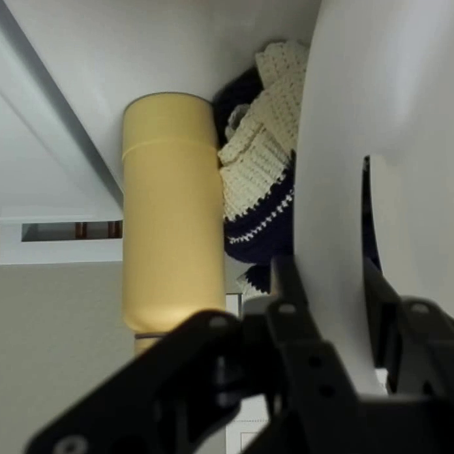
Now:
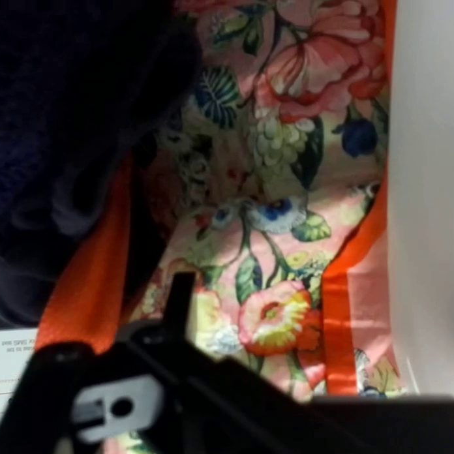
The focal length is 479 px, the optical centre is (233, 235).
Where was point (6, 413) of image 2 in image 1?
on the gripper
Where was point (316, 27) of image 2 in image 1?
out of view
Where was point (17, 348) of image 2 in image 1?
hidden
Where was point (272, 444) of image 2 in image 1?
on the gripper
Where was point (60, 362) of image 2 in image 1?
on the gripper
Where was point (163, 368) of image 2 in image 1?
on the gripper
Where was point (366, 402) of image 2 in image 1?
on the gripper
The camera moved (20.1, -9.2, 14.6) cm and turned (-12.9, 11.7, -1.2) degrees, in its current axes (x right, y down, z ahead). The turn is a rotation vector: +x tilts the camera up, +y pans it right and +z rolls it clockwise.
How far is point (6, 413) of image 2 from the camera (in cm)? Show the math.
Match in image 1: it moves with the camera, so can't triangulate
Depth ≈ 8.9 cm
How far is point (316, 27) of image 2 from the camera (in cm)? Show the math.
Match in image 1: out of view, so can't triangulate
Depth ≈ 17.7 cm
